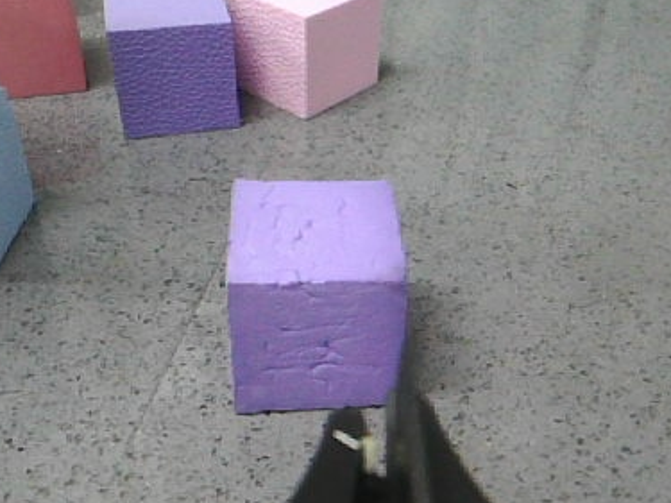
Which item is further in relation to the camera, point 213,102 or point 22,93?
point 22,93

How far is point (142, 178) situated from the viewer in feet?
1.42

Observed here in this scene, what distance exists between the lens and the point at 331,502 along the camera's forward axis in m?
0.09

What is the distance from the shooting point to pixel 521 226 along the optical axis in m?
0.40

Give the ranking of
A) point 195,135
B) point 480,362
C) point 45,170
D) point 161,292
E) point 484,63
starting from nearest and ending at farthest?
point 480,362, point 161,292, point 45,170, point 195,135, point 484,63

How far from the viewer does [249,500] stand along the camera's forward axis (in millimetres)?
283

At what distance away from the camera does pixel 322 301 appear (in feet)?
0.93

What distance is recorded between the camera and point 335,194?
0.32 meters

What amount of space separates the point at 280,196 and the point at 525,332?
0.11 meters

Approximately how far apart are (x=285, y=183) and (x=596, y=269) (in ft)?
0.48

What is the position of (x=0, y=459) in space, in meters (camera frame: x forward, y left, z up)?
(0.297, 0.109, -0.068)

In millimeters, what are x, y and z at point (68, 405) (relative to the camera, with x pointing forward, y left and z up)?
(315, 93, -54)

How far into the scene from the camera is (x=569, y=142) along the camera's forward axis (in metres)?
0.46

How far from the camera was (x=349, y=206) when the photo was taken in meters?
0.31

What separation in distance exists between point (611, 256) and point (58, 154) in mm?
273

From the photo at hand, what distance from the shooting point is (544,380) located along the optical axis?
32.4 cm

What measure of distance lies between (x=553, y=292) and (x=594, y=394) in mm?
58

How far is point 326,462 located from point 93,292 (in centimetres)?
28.5

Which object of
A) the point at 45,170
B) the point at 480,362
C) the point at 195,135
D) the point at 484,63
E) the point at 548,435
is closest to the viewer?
the point at 548,435

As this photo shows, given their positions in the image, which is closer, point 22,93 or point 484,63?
point 22,93

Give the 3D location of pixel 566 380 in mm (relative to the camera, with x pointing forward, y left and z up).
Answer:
(324, -85, -47)

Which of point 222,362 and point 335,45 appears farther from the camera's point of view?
point 335,45

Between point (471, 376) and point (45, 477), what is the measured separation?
0.15 metres
